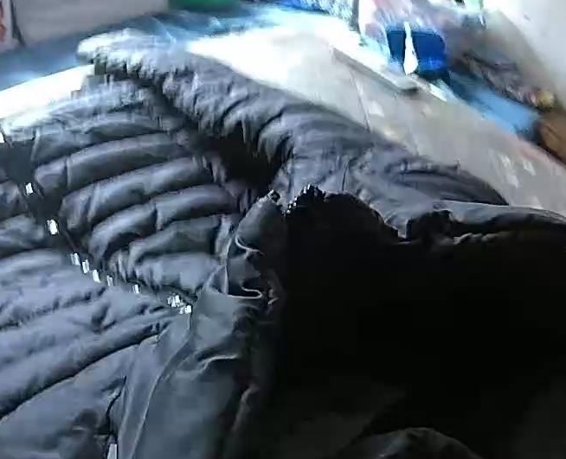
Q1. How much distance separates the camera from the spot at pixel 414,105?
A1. about 72.7 cm

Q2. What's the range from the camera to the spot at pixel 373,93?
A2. about 73.4 cm

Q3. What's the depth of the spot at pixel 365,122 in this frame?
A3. about 66.0 cm

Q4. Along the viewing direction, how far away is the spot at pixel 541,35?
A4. about 164.2 cm

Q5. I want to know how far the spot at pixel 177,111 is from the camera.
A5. about 50.4 cm

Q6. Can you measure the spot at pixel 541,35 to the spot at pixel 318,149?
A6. about 169.5 cm

